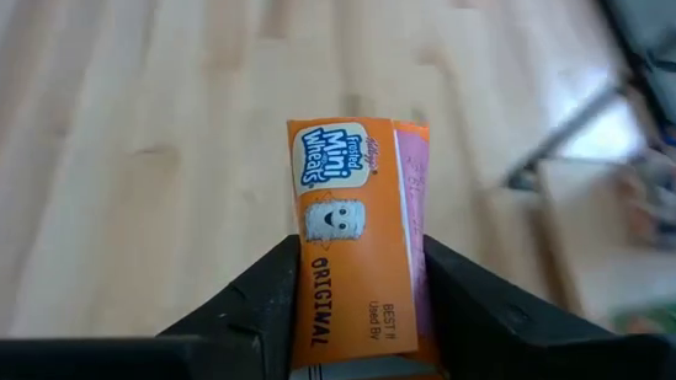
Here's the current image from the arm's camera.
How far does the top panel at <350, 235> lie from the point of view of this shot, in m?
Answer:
The top panel at <350, 235> sits about 0.088 m away.
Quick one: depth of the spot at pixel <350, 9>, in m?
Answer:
Around 0.443 m.
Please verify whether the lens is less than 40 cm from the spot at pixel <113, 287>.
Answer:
yes
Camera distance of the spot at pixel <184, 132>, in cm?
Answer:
It's about 33.7 cm away.
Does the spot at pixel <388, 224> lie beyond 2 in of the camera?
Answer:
yes
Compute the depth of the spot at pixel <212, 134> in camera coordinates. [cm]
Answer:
34.2 cm or so.
